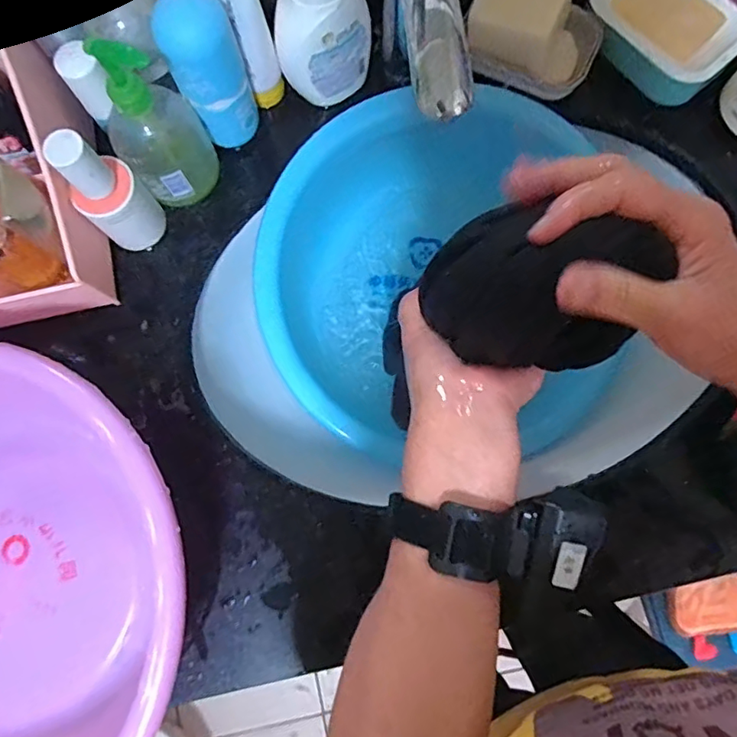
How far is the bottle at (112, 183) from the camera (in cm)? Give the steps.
Opposite edges: (49, 134), (157, 243)
Actual size ≈ 12.0 cm
Size in pixels = √((157 − 49)² + (243 − 134)²) = 153 px
Focal length ≈ 540 px
Depth = focal length × actual size ÷ size in pixels = 540 × 12.0 ÷ 153 = 42.4 cm
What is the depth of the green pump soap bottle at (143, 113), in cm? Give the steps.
Opposite edges: (84, 41), (213, 188)
Actual size ≈ 15.3 cm
Size in pixels = √((213 − 84)² + (188 − 41)²) = 196 px
Depth = focal length × actual size ÷ size in pixels = 540 × 15.3 ÷ 196 = 42.2 cm
